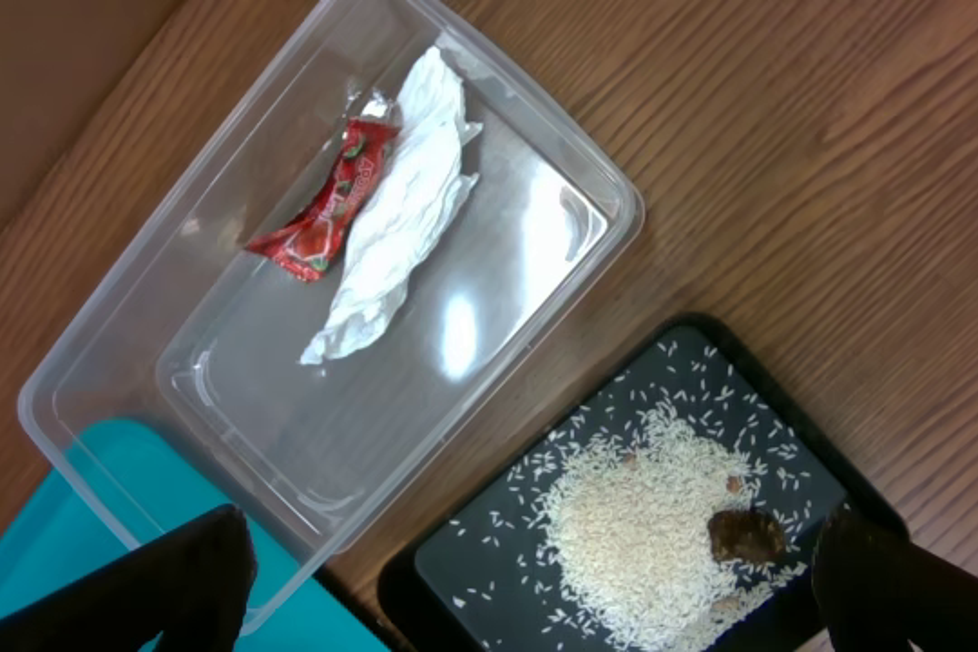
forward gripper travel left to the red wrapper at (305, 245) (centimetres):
28.6
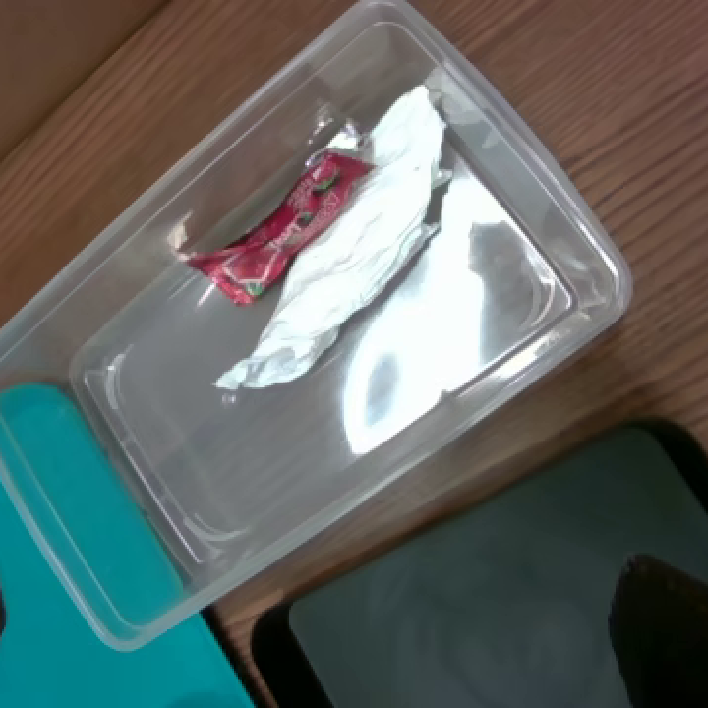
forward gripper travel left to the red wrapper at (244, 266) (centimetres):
30.6
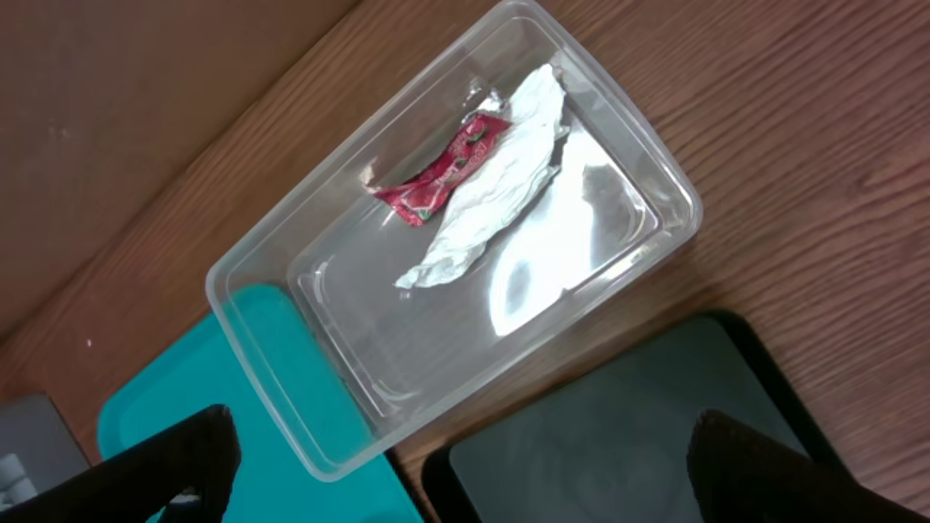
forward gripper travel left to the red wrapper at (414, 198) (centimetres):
30.2
